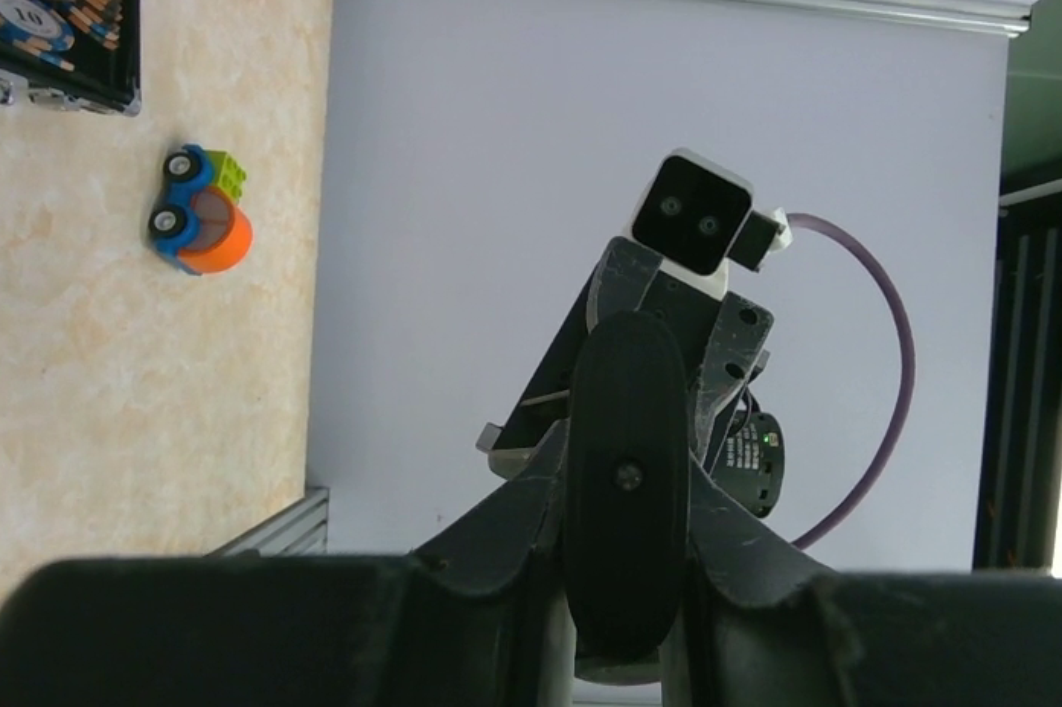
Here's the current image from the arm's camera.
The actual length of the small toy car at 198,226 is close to 10 cm.
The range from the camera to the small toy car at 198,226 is 51 cm.
